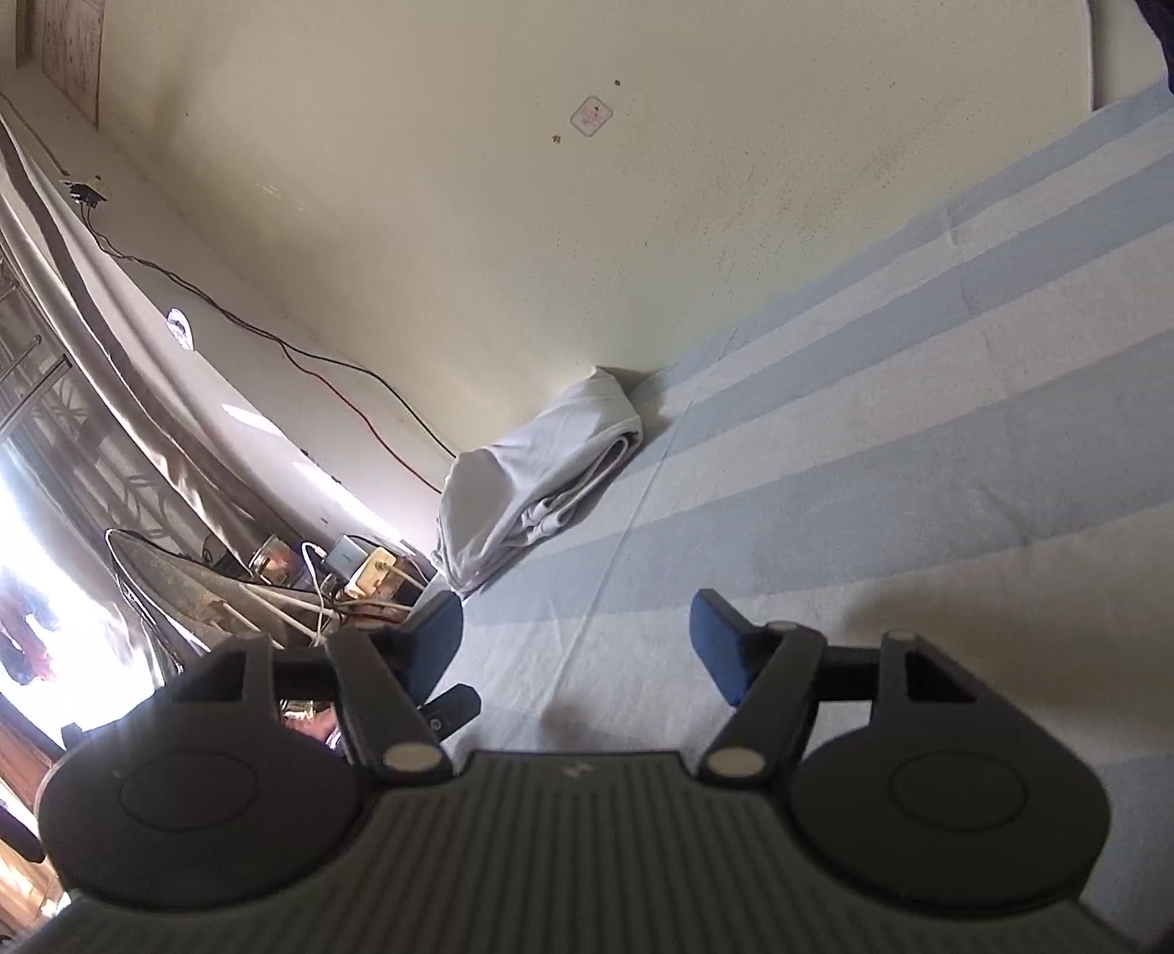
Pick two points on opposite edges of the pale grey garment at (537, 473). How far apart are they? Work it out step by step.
Actual size ≈ 20.6 cm
Opposite edges: (438, 542), (632, 407)
Size in the image = sqrt((632 - 438)^2 + (542 - 407)^2) = 236 px
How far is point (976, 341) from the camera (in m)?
0.164
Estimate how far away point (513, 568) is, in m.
0.423
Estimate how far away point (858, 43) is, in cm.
22.8
